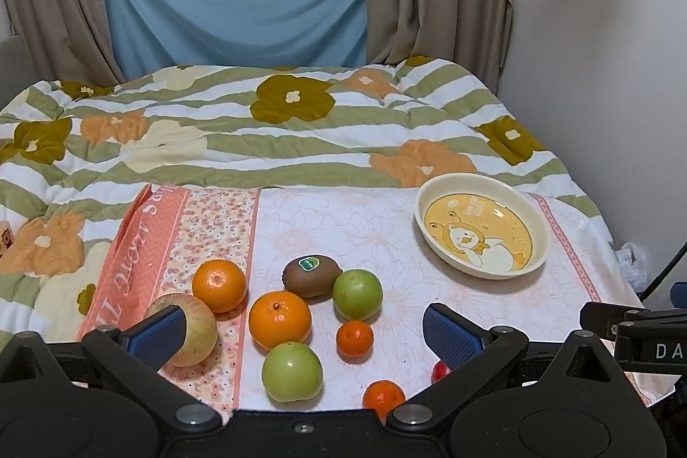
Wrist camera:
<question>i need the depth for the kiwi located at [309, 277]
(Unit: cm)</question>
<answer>Close to 38.7cm.</answer>
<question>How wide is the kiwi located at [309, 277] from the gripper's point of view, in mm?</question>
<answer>Best guess: 44mm.</answer>
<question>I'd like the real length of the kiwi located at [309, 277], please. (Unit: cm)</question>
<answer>It's about 6.3cm long.</answer>
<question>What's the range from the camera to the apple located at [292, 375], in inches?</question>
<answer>Close to 11.6in.</answer>
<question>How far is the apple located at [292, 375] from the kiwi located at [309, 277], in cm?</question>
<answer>Straight line: 11.8cm.</answer>
